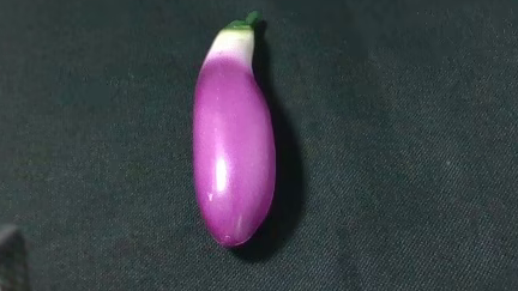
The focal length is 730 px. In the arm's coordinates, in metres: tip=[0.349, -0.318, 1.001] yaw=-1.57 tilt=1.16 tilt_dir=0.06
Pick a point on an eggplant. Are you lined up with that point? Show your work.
Eggplant: pixel (234, 135)
Going straight down, the gripper lands: below the image
Offset right in the image ≈ -0.050 m
Offset up in the image ≈ 0.218 m
Image right, in the arm's axes = (cos(yaw), sin(yaw)) = (cos(-1.57), sin(-1.57)) = (0.001, -1.000)
Image up, in the arm's axes = (-sin(yaw), cos(yaw)) = (1.000, 0.001)
Move = offset right * image right + offset up * image up = -0.050 * (0.001, -1.000) + 0.218 * (1.000, 0.001) = (0.218, 0.050) m
New position = tip + move = (0.349, -0.318) + (0.218, 0.050) = (0.567, -0.268) m
Distance to move = sqrt(0.218^2 + 0.050^2) = 0.224 m
Lined up (within 0.02 m)? 0.224 >= 0.02, so no
